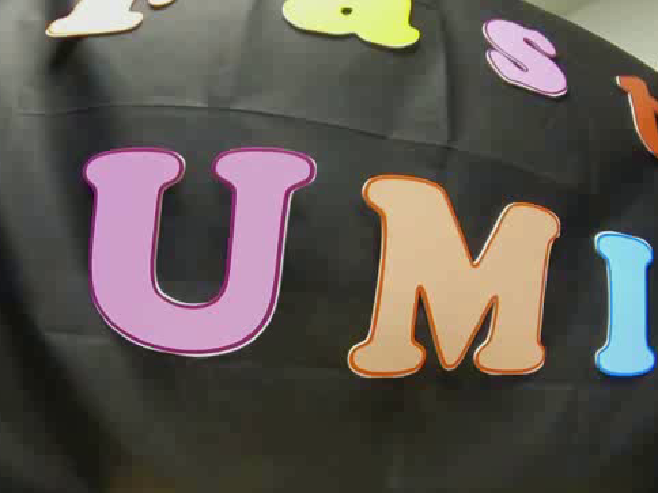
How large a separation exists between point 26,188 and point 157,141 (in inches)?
8.15

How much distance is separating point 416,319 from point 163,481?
440mm

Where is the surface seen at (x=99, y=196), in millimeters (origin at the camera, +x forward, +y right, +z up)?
(537, -306, 93)

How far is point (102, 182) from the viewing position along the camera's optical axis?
0.541 meters

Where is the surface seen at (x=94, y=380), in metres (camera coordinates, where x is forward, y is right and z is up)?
(0.498, -0.317, -0.194)

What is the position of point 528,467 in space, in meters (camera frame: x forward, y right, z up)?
(0.547, 0.328, -0.367)

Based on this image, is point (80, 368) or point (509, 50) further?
point (509, 50)

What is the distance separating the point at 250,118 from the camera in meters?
0.586

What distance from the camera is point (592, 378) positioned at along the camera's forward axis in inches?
22.70

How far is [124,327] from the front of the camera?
0.509 metres

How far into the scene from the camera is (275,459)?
0.511 metres

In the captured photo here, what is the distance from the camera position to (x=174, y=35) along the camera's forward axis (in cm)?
60.6

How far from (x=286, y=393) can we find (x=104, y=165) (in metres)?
0.438

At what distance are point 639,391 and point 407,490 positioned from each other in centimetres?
45.6

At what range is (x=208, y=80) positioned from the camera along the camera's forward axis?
591 mm

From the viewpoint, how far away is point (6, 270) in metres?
0.501

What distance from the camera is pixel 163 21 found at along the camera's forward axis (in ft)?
2.007

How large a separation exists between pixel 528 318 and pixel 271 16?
26.56 inches

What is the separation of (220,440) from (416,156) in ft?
1.733

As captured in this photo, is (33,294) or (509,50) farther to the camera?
(509,50)
